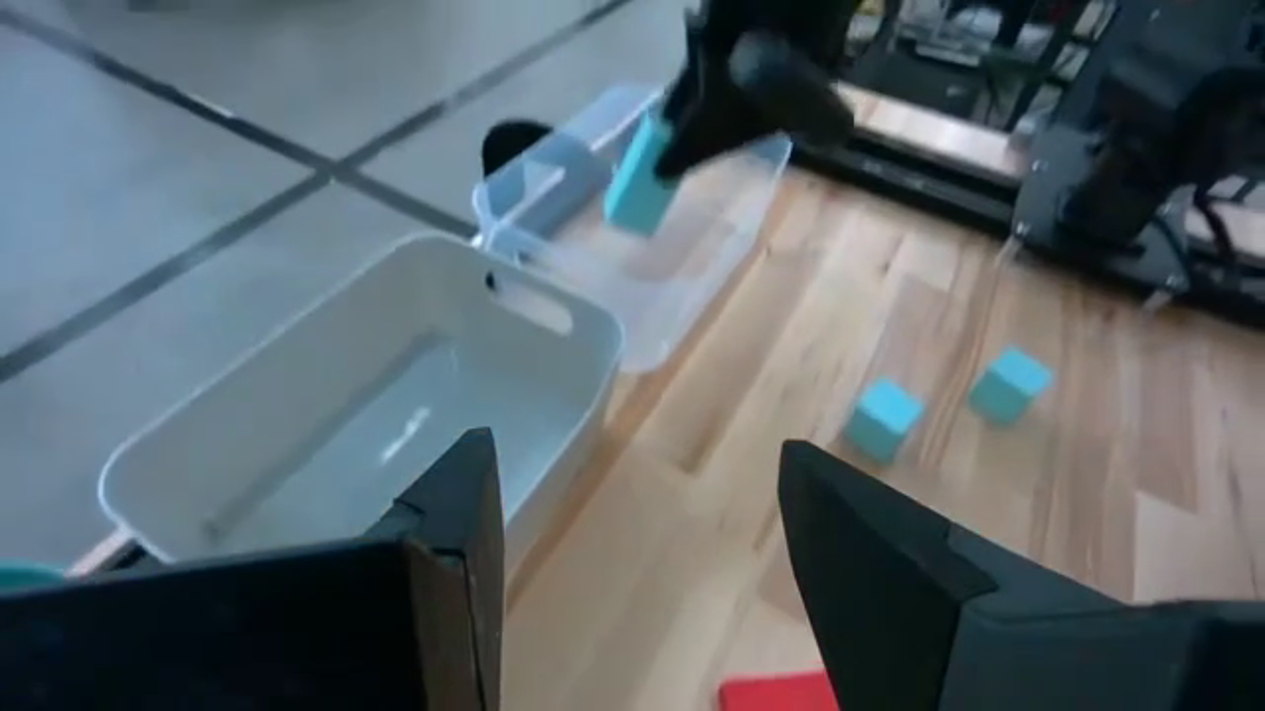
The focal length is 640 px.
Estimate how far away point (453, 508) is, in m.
0.07
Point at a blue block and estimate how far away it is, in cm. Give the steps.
Pixel: (884, 415)
Opposite edges: (862, 451), (900, 389)
Apparent span = √((900 − 862)² + (451 − 389)²) = 73 px
Actual span ≈ 4.1 cm
Depth = focal length × actual span / apparent span = 640 × 4.1 / 73 = 35.9 cm
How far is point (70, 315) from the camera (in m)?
1.48
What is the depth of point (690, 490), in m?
0.34
